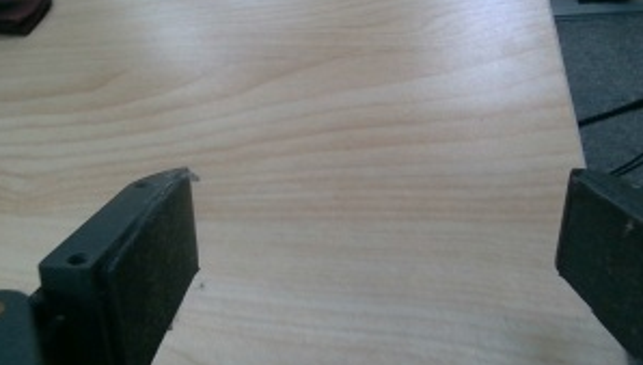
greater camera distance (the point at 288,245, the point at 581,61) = point at 581,61
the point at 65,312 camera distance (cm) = 6.6
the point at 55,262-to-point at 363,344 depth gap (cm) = 6.0
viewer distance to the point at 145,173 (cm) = 18.4
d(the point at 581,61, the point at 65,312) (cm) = 122.7
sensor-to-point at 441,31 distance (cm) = 19.8
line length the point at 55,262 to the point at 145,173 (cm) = 12.3
